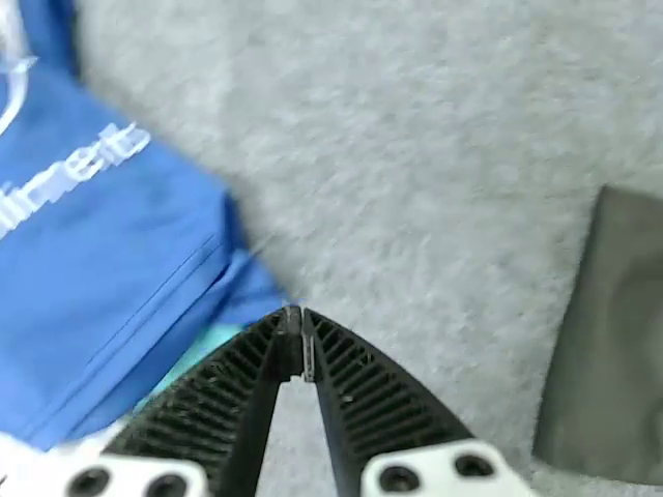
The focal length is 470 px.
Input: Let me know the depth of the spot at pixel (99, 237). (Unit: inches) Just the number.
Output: 8.6
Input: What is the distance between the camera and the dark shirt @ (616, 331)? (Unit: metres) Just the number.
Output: 0.275
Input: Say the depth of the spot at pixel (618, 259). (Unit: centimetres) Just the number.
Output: 27.2
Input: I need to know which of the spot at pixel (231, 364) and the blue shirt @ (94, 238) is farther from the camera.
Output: blue shirt @ (94, 238)
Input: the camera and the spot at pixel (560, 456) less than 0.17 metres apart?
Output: no
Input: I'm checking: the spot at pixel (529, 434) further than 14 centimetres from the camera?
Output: yes
